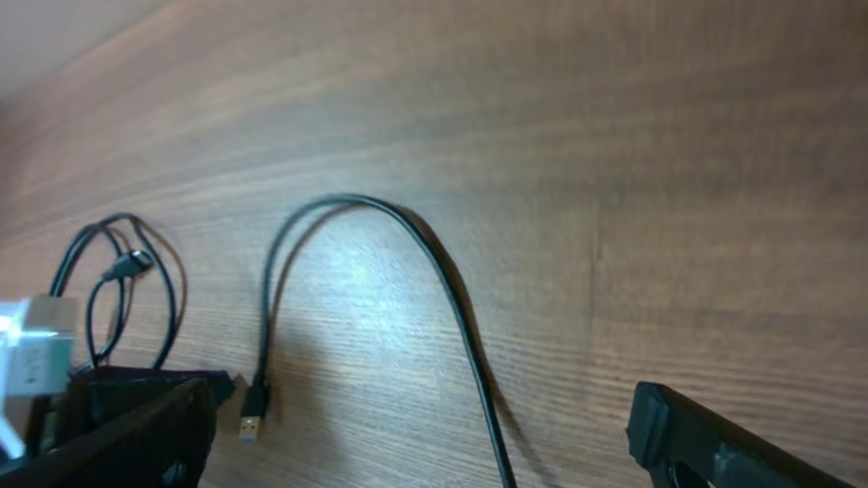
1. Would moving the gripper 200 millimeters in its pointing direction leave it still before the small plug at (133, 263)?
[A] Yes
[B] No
A
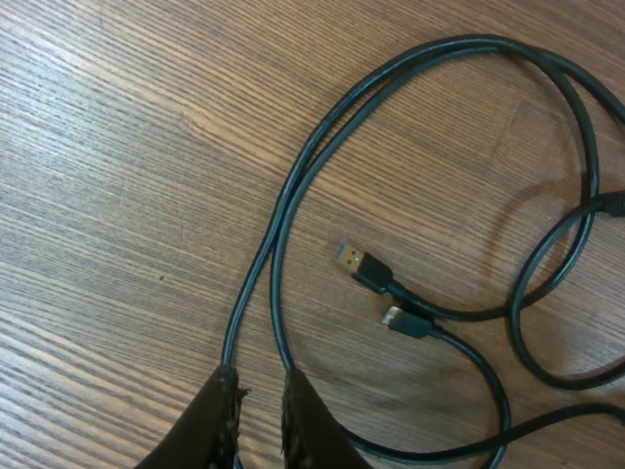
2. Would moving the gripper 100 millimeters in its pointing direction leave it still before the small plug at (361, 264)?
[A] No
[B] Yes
B
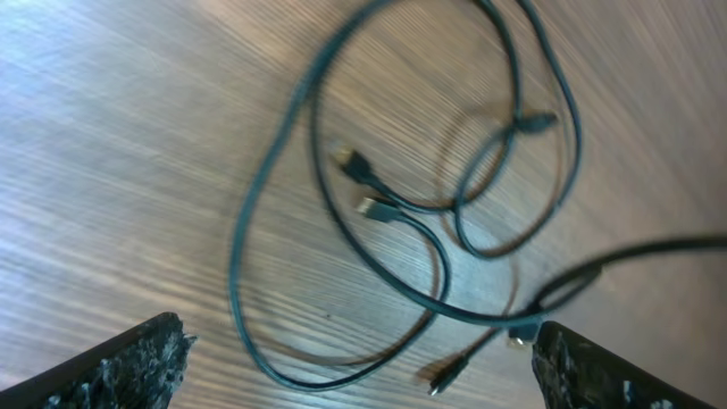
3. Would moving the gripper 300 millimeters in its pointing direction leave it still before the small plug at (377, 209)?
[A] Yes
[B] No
B
